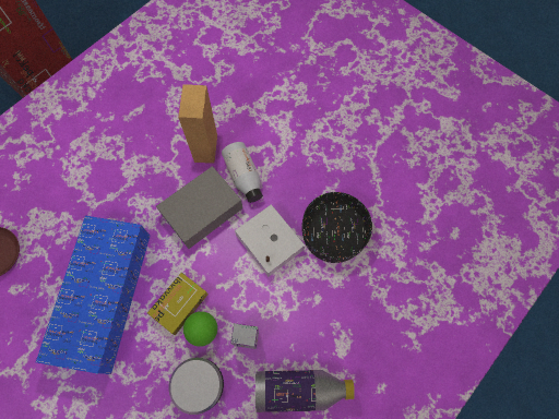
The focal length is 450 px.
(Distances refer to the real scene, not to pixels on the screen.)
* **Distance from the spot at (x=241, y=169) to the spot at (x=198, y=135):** 10.1 centimetres
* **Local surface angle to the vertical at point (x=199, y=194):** 90 deg
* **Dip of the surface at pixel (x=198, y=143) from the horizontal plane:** 90 deg
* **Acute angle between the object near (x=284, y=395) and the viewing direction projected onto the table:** 86 deg
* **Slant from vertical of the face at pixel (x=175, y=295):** 90 deg
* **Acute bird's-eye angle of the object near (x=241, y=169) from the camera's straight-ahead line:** 27 deg
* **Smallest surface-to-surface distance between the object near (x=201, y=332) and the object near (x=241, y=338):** 2.9 centimetres
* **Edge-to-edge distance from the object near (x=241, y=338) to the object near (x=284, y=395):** 3.6 centimetres
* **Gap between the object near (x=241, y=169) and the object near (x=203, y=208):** 1.2 centimetres
